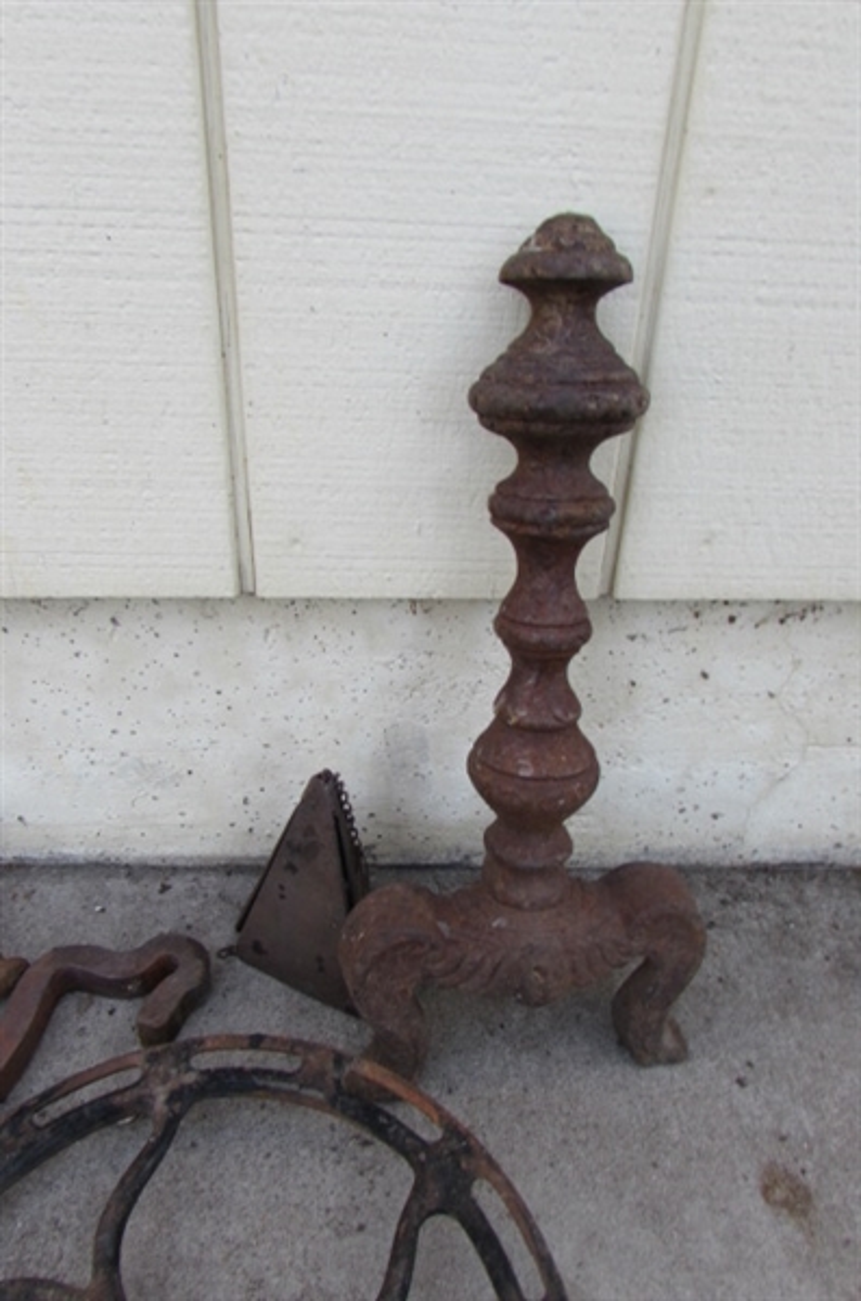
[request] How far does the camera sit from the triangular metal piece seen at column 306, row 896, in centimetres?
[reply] I'd estimate 60.6 centimetres.
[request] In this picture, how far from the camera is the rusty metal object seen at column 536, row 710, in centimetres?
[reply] About 54.9 centimetres.
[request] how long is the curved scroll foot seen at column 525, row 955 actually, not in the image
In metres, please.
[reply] I make the curved scroll foot seen at column 525, row 955 about 0.178 metres.
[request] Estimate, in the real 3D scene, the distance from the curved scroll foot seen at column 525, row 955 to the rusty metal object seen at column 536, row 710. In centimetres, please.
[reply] Best guess: 12.2 centimetres.
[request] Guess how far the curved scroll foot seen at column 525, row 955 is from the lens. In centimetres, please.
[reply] Estimated at 56.2 centimetres.
